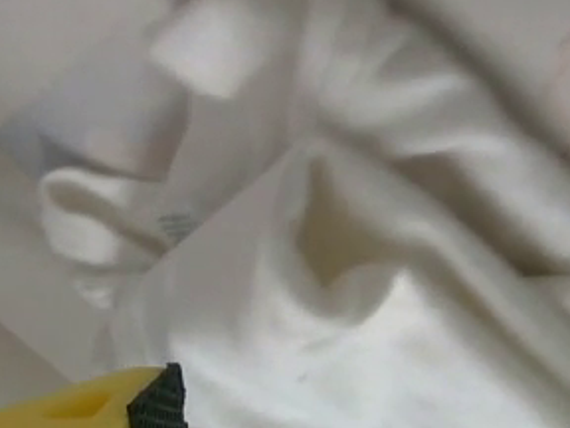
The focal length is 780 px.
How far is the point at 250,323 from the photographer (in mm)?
160

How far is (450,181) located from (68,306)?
0.37 m

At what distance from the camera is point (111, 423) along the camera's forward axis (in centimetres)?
8.0

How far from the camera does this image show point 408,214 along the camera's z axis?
14.2 cm

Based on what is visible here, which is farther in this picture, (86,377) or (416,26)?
(86,377)

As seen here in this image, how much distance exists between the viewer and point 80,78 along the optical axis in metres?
0.22

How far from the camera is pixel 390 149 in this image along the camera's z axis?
0.14 m

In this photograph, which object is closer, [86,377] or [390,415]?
[390,415]

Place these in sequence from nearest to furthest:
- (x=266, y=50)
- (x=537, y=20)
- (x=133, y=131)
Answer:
(x=537, y=20)
(x=266, y=50)
(x=133, y=131)

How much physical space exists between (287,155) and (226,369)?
0.05m

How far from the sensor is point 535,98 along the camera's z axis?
12.2 cm

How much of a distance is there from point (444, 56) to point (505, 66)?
0.035ft

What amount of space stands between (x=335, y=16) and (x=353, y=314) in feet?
0.18

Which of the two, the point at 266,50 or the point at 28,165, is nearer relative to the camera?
the point at 266,50

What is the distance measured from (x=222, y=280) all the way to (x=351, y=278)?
0.03m

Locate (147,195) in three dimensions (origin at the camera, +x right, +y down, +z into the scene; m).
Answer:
(-0.042, -0.006, 0.248)

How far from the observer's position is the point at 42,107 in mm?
255

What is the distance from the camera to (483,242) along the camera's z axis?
0.469 feet

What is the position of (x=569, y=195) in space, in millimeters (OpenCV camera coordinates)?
(50, -3, 133)

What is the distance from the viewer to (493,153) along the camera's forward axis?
13.2 centimetres

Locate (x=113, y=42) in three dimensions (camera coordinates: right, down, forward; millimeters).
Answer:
(-42, -42, 194)

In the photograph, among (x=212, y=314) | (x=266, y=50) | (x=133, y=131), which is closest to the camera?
(x=266, y=50)

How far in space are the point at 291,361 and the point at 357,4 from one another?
7.4cm
